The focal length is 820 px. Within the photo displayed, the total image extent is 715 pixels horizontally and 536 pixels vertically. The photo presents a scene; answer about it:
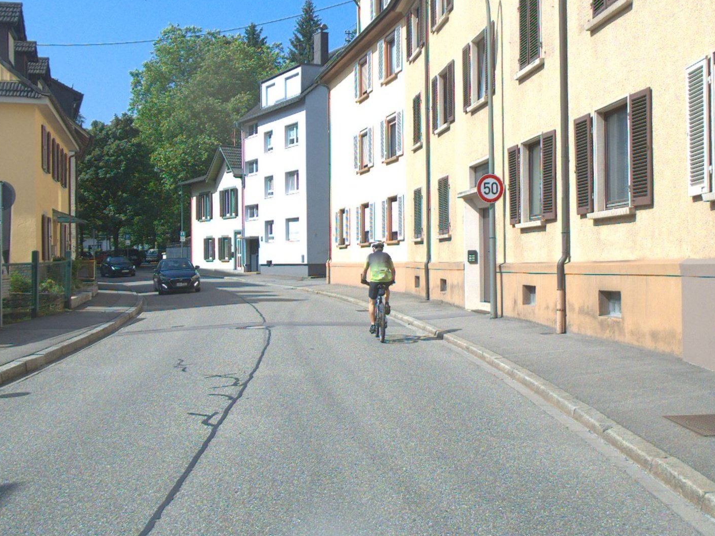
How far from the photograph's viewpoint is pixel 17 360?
12.3m

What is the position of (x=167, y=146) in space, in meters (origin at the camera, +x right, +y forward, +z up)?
(-17.88, 76.40, 10.85)

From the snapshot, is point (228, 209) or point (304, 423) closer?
point (304, 423)

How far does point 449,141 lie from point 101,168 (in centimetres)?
6068

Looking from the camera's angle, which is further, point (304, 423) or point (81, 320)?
point (81, 320)

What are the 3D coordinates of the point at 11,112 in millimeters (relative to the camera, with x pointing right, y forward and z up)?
(-10190, 23974, 4358)

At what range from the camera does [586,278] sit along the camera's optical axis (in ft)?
42.9

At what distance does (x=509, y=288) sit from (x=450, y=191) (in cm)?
552

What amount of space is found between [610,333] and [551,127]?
4.16 m

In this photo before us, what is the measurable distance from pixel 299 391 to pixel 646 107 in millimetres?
6073

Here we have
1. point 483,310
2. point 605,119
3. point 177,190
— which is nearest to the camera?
point 605,119

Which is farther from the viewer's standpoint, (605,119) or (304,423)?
(605,119)

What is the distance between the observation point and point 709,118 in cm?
941

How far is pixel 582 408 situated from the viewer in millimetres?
7732

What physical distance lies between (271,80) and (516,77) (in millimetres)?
39065

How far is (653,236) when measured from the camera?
11142 mm

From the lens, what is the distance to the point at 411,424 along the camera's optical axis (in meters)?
7.49

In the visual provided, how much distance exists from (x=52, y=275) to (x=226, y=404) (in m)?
19.2

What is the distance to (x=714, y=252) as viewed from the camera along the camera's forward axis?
31.3 ft

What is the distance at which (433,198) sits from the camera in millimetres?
24087

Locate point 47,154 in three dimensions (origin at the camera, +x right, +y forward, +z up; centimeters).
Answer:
(-1021, 2682, 356)

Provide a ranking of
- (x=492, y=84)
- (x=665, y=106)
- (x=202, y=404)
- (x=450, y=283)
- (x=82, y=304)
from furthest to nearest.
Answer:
1. (x=82, y=304)
2. (x=450, y=283)
3. (x=492, y=84)
4. (x=665, y=106)
5. (x=202, y=404)

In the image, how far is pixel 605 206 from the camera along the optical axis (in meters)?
12.8
